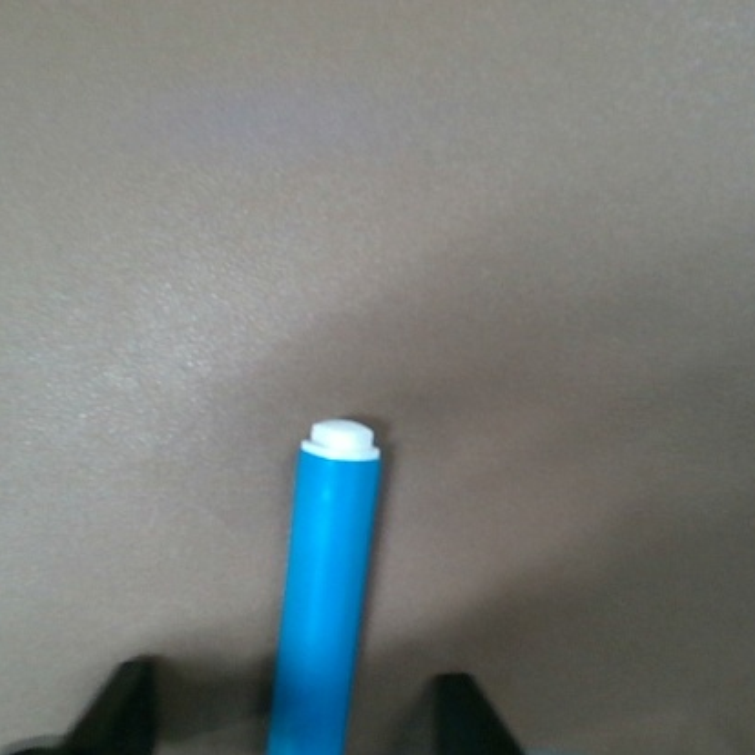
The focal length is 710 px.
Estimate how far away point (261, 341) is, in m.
0.14
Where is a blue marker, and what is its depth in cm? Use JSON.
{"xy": [338, 469], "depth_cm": 13.2}
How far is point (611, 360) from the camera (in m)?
0.14
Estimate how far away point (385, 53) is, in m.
0.14
